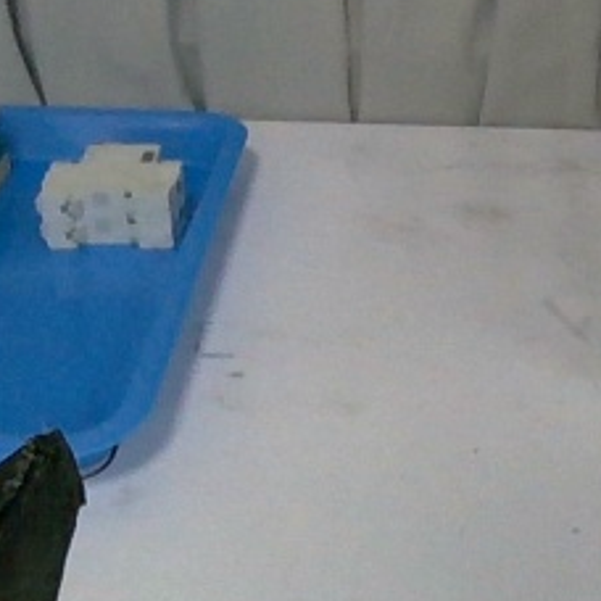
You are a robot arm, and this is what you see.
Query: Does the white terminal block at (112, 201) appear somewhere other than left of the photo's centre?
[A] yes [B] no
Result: [B]
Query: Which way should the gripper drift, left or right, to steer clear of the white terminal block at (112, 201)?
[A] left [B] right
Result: [B]
